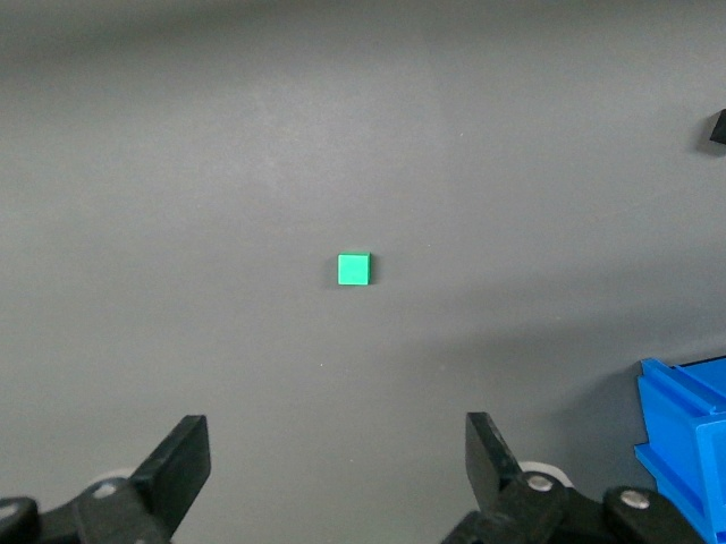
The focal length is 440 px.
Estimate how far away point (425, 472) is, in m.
0.597
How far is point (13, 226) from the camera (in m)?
0.584
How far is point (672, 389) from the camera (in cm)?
49.3
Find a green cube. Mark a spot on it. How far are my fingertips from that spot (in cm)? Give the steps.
Where the fingertips would meet: pixel (338, 443), depth ≈ 16.4 cm
Green cube: pixel (354, 269), depth ≈ 53.9 cm
Forward = object depth - fingertip depth = 53.9 - 16.4 = 37.5 cm
Right of the fingertips ≈ -0.4 cm
Down from the fingertips ≈ -7.2 cm
Distance = sqrt(forward^2 + right^2 + down^2) = sqrt(37.5^2 + (-0.4)^2 + (-7.2)^2) = 38.2 cm
